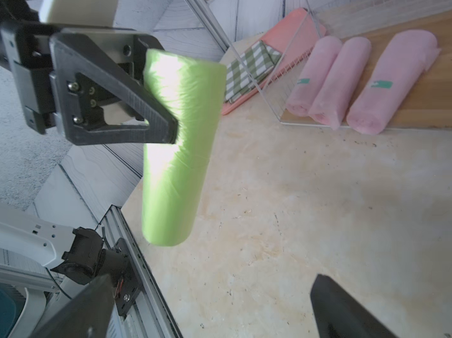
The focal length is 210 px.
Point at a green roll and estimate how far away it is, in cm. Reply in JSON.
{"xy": [184, 81], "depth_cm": 11.4}
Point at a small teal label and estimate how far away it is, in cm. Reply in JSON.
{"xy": [380, 84], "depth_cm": 25.7}
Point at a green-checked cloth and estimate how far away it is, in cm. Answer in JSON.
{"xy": [259, 57], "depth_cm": 56.5}
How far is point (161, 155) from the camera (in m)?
0.135
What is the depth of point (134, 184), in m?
0.771
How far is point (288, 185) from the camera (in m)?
0.338
